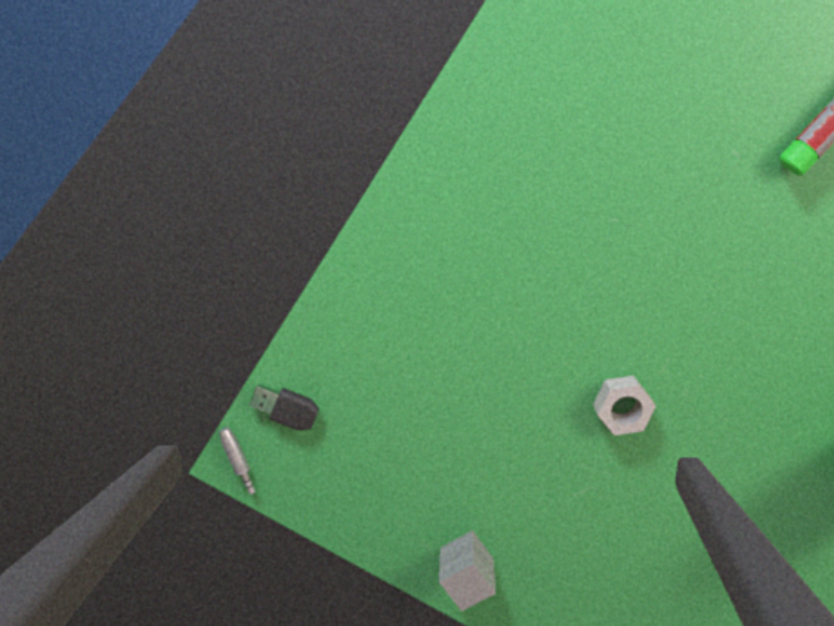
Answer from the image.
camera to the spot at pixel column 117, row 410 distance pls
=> That's 14.6 inches.
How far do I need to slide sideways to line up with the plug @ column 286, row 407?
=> About 3.5 inches to the left, I think.
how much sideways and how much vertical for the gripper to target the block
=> Jog 0.1 inches to the right and 6.5 inches down.
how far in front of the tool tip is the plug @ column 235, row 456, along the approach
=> Still 7.9 inches.
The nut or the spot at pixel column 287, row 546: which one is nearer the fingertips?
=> Closer one's the nut.
